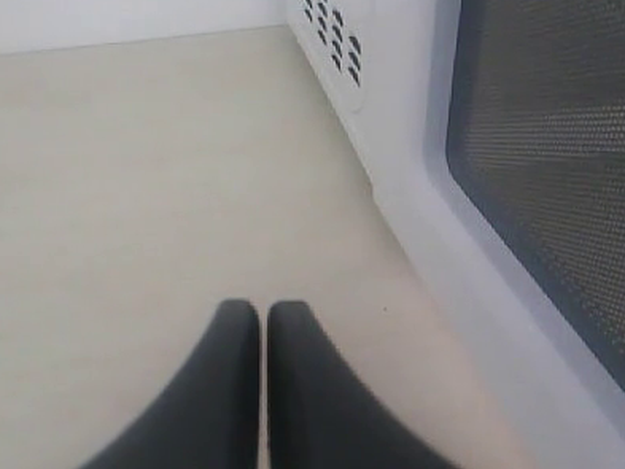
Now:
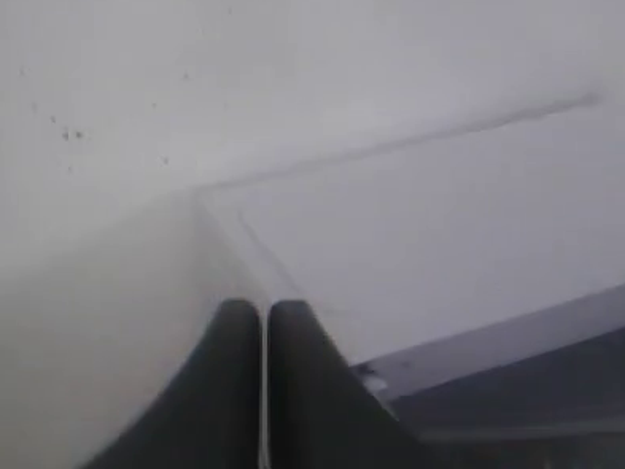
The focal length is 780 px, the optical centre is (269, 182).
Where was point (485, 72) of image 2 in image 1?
out of view
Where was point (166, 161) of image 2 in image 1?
out of view
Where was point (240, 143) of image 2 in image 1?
out of view
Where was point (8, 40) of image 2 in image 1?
out of view
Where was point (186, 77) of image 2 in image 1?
out of view
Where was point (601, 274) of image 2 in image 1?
out of view
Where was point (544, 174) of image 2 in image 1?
out of view
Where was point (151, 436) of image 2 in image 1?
on the gripper
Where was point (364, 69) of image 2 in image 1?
out of view
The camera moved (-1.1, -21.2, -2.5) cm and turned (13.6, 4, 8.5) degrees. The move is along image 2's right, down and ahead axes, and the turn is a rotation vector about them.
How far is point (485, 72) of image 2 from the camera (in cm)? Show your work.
In image 1: out of view, so can't triangulate
Estimated depth ≈ 64.6 cm
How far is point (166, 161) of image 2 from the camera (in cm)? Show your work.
In image 1: out of view, so can't triangulate
Estimated depth ≈ 58.5 cm
